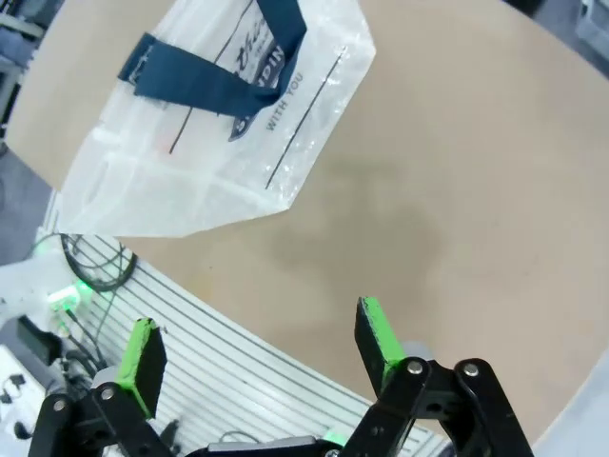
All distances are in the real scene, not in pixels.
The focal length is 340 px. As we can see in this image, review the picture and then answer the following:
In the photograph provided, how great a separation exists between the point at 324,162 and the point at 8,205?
248.9 cm

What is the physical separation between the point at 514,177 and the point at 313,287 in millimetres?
310

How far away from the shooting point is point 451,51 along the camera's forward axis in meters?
0.396

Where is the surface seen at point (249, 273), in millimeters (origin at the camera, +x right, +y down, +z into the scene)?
(-79, 55, 485)

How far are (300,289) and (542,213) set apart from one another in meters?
0.351

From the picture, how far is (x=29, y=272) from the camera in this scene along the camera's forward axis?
59.0 centimetres

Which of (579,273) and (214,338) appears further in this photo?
(214,338)

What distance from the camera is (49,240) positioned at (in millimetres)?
697

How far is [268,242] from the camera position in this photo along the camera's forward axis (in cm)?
47.5

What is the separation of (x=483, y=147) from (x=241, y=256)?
366 millimetres

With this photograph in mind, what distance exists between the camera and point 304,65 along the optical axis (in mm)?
411

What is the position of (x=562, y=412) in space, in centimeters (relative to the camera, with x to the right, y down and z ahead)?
(41.7, 28.7, 38.7)

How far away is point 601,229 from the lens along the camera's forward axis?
357 mm

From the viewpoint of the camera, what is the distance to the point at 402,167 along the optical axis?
0.426m

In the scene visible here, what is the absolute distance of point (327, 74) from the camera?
419 millimetres

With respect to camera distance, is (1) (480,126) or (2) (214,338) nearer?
(1) (480,126)

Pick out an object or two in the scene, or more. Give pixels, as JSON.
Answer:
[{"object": "bag", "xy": [224, 125]}]
